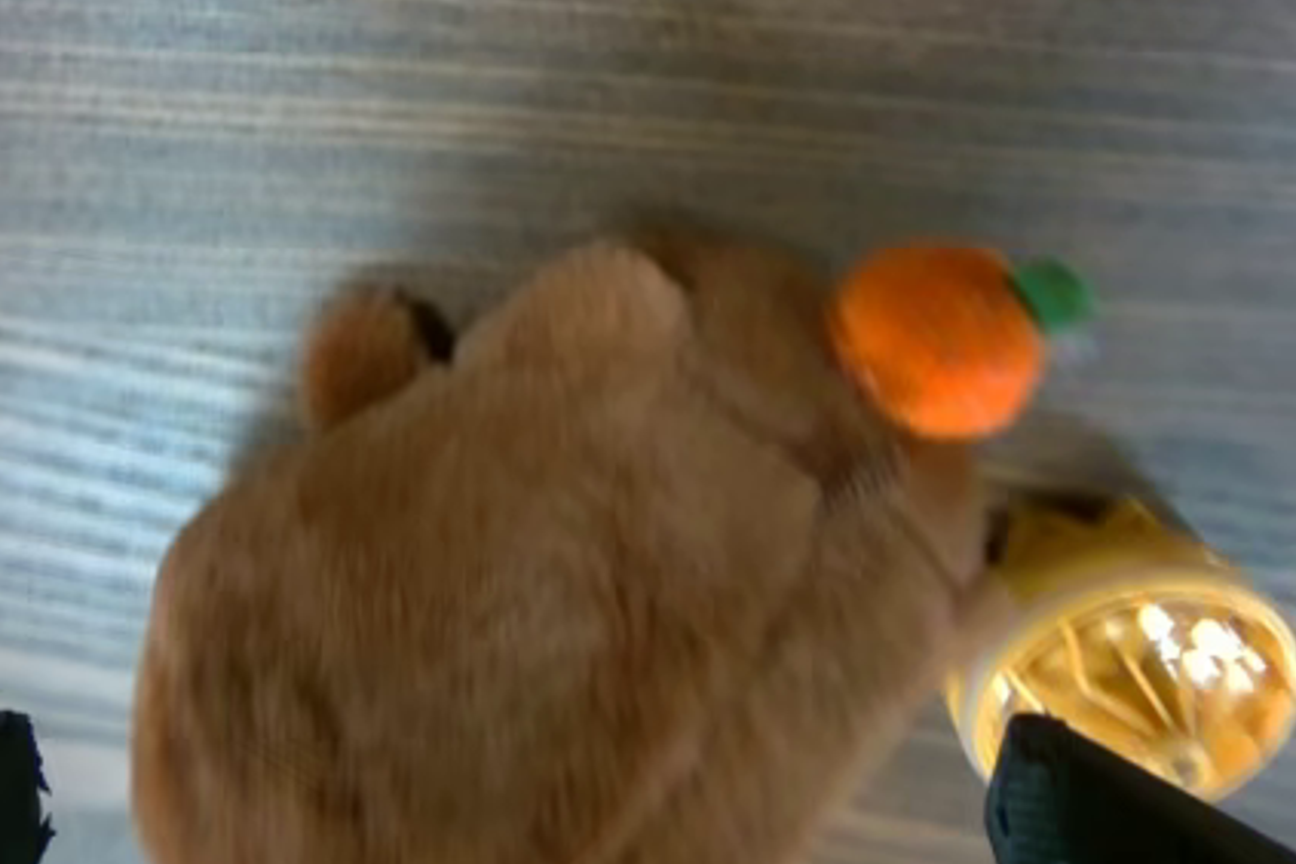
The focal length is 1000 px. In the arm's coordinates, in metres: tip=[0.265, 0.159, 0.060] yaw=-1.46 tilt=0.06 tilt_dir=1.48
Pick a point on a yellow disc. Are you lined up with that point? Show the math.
Yellow disc: pixel (1147, 651)
Where the gripper would land: (509, 761)
Offset right in the image ≈ 0.093 m
Offset up in the image ≈ -0.025 m, after correcting for the viewing angle (in raw pixels, the point is above the landing spot)
Image right, in the arm's axes = (cos(yaw), sin(yaw)) = (cos(-1.46), sin(-1.46)) = (0.111, -0.994)
Image up, in the arm's axes = (-sin(yaw), cos(yaw)) = (0.994, 0.111)
Move = offset right · image right + offset up · image up = 0.093 · (0.111, -0.994) + (-0.025) · (0.994, 0.111) = (-0.015, -0.095) m
Target = tip + move = (0.265, 0.159) + (-0.015, -0.095) = (0.250, 0.064) m
Length of the move = √((-0.015)² + (-0.095)²) = 0.096 m
Lined up (within 0.02 m)? 0.096 ≥ 0.02, so no
